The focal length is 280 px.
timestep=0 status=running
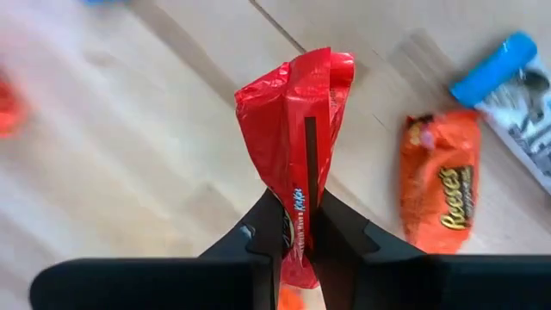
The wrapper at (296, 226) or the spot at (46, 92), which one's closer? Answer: wrapper at (296, 226)
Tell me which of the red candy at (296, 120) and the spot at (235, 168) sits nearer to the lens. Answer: red candy at (296, 120)
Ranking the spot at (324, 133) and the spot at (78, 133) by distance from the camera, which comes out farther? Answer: spot at (78, 133)
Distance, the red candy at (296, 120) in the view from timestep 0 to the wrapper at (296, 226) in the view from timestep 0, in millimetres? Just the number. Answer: 31
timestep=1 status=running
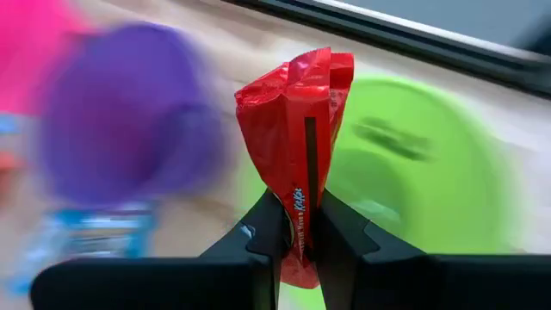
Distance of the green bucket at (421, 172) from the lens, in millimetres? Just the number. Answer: 228
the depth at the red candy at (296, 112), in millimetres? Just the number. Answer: 75
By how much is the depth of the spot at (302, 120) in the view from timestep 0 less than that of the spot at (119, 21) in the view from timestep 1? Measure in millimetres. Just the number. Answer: 304
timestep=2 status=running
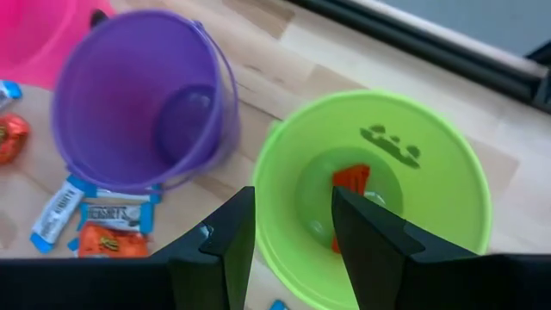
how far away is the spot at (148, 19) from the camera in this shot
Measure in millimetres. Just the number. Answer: 227
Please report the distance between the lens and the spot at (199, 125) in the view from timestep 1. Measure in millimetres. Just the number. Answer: 315
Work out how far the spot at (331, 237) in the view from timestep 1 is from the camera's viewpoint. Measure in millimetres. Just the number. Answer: 77
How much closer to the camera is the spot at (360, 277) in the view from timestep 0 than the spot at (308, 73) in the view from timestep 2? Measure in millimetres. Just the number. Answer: 253
